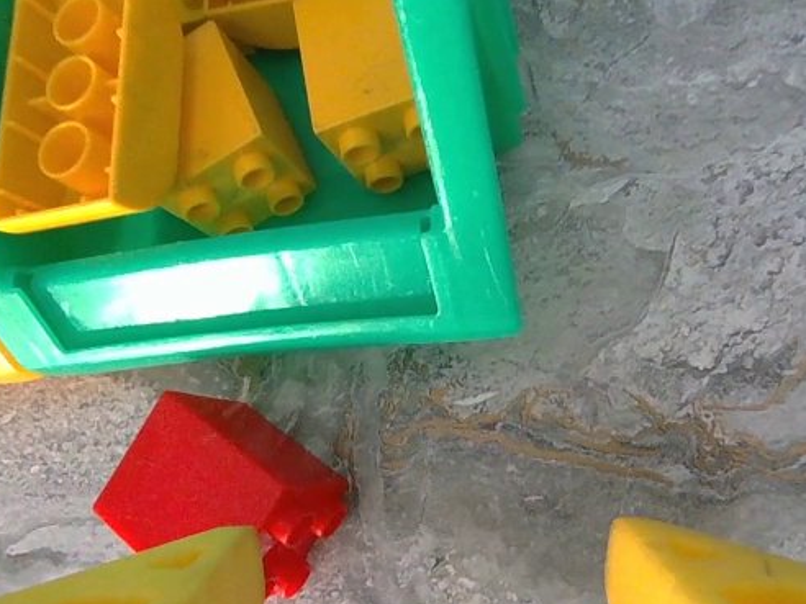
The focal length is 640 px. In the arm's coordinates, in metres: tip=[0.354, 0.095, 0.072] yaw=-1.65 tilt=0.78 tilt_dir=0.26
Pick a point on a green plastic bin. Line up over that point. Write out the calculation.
Green plastic bin: at (264, 287)
Going straight down, the gripper lands at: (511, 533)
Offset right in the picture ~ -0.040 m
Offset up in the picture ~ 0.050 m
Picture right, in the arm's axes = (cos(yaw), sin(yaw)) = (cos(-1.65), sin(-1.65)) = (-0.079, -0.997)
Picture up, in the arm's axes = (-sin(yaw), cos(yaw)) = (0.997, -0.079)
Move = offset right * picture right + offset up * picture up = -0.040 * (-0.079, -0.997) + 0.050 * (0.997, -0.079) = (0.053, 0.036) m
Goal = tip + move = (0.354, 0.095) + (0.053, 0.036) = (0.407, 0.131) m
Length of the move = sqrt(0.053**2 + 0.036**2) = 0.064 m
Lined up before moving (within 0.02 m)? 0.064 >= 0.02, so no
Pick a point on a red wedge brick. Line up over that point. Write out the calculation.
Red wedge brick: at (215, 477)
Going straight down, the gripper lands at: (511, 533)
Offset right in the picture ~ -0.057 m
Offset up in the picture ~ 0.013 m
Picture right, in the arm's axes = (cos(yaw), sin(yaw)) = (cos(-1.65), sin(-1.65)) = (-0.079, -0.997)
Picture up, in the arm's axes = (-sin(yaw), cos(yaw)) = (0.997, -0.079)
Move = offset right * picture right + offset up * picture up = -0.057 * (-0.079, -0.997) + 0.013 * (0.997, -0.079) = (0.017, 0.056) m
Goal = tip + move = (0.354, 0.095) + (0.017, 0.056) = (0.371, 0.151) m
Length of the move = sqrt(0.017**2 + 0.056**2) = 0.059 m
Lined up before moving (within 0.02 m)? 0.059 >= 0.02, so no
